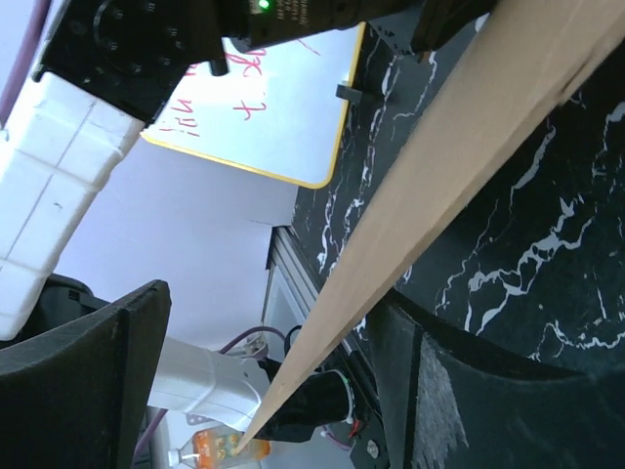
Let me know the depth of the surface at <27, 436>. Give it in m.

Close to 0.063 metres.

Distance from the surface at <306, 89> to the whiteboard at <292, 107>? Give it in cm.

The distance is about 2.7 centimetres.

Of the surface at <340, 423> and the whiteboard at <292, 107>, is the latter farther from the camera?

No

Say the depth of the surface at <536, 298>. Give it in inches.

Looks like 12.0 inches.

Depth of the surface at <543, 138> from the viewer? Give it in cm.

29.2 centimetres, roughly.

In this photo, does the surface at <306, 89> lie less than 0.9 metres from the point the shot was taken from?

Yes

